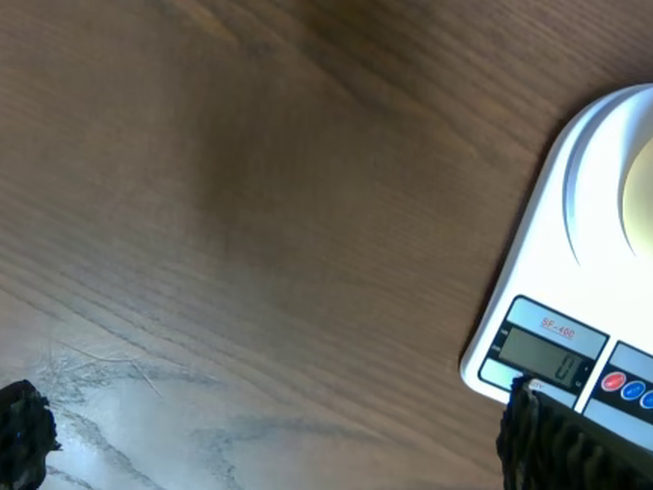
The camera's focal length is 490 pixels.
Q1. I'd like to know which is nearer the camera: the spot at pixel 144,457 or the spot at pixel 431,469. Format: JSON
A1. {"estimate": "spot at pixel 144,457"}

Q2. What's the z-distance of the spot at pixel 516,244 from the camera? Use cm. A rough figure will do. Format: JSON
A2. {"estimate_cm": 30}

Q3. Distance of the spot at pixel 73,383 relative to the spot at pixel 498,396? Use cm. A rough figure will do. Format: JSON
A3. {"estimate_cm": 24}

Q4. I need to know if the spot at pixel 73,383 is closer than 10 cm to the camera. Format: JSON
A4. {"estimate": false}

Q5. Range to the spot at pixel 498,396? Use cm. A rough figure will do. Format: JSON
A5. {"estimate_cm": 30}

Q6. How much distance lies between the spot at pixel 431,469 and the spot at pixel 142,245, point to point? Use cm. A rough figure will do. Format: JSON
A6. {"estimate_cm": 22}

